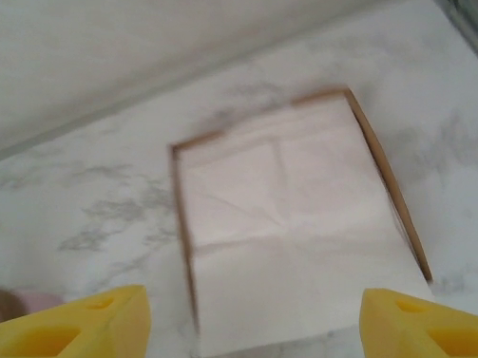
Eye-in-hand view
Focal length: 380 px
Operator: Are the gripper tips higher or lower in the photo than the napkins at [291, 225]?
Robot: lower
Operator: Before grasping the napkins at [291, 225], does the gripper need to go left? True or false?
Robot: false
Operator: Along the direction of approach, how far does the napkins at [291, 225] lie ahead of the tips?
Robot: 0.231 metres
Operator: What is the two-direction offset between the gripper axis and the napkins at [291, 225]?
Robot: right 0.035 metres and down 0.142 metres
